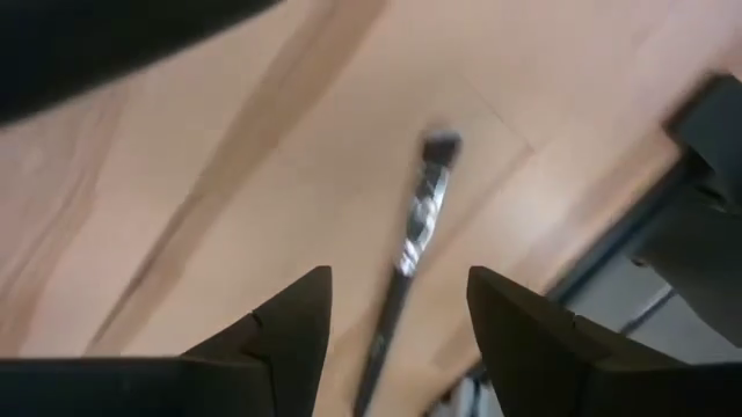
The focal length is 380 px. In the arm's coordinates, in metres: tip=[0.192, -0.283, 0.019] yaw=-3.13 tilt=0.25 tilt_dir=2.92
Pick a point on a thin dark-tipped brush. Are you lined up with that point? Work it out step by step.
Thin dark-tipped brush: at (414, 226)
Spot straight below the gripper: (381, 233)
Error right in the image: about 0.012 m
Error up in the image: about 0.002 m
Image right, in the arm's axes = (cos(yaw), sin(yaw)) = (cos(-3.13), sin(-3.13)) = (-1.000, -0.012)
Image up, in the arm's axes = (-sin(yaw), cos(yaw)) = (0.012, -1.000)
Move = error right * image right + error up * image up = 0.012 * (-1.000, -0.012) + 0.002 * (0.012, -1.000) = (-0.012, -0.002) m
Goal = tip + move = (0.192, -0.283) + (-0.012, -0.002) = (0.180, -0.285) m
Distance to move = sqrt((-0.012)^2 + (-0.002)^2) = 0.012 m
Lined up (within 0.02 m)? 0.012 < 0.02, so yes
